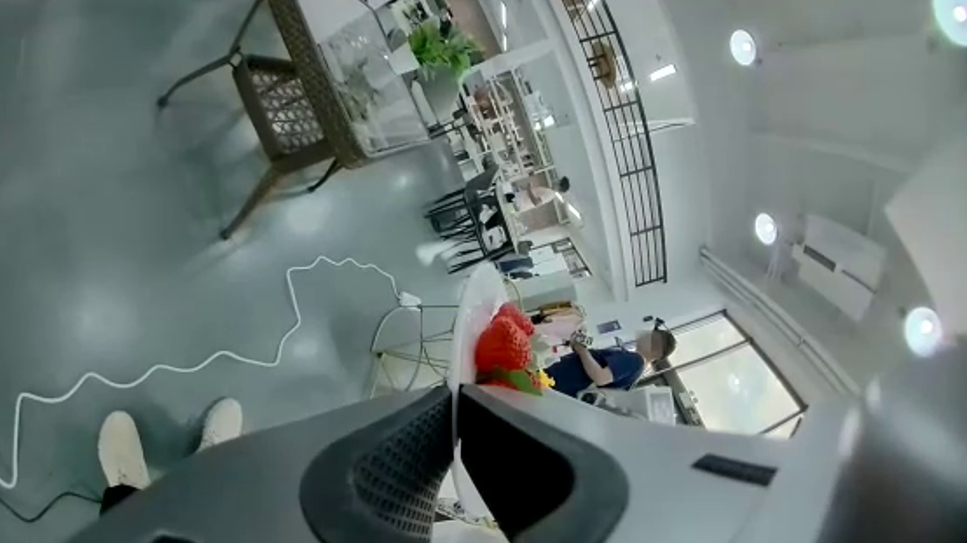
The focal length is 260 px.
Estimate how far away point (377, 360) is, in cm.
130.0
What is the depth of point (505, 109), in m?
4.384
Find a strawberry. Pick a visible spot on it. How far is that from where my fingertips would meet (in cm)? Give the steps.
Where the fingertips would meet: at (467, 380), depth ≈ 11.0 cm
Strawberry: at (503, 344), depth ≈ 13.1 cm
Forward = object depth - fingertip depth = 13.1 - 11.0 = 2.1 cm
Right of the fingertips ≈ 2.0 cm
Down from the fingertips ≈ -0.9 cm
Distance = sqrt(forward^2 + right^2 + down^2) = sqrt(2.1^2 + 2.0^2 + (-0.9)^2) = 3.0 cm
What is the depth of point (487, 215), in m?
3.162
